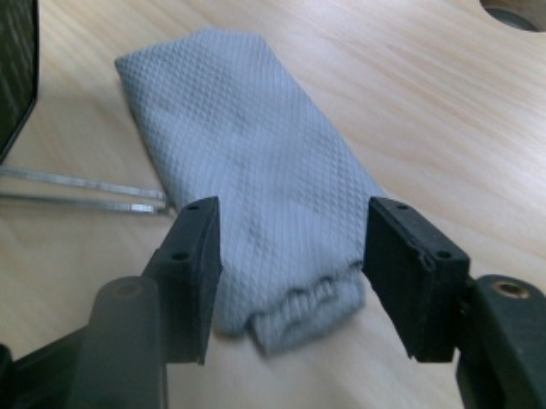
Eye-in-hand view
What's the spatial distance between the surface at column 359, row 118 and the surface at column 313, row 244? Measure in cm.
My estimate is 7.8 cm.

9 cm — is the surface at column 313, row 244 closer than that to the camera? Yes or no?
no

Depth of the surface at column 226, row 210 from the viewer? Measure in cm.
Around 12.9 cm.

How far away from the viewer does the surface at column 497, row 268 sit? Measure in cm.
14.1 cm, roughly.

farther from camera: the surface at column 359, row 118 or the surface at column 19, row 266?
The surface at column 359, row 118 is further away.

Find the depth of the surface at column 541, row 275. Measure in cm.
It's roughly 14.1 cm from the lens.

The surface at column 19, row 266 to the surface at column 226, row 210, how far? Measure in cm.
Roughly 7.5 cm in a straight line.

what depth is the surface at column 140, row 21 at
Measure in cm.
The surface at column 140, row 21 sits about 19.5 cm away.

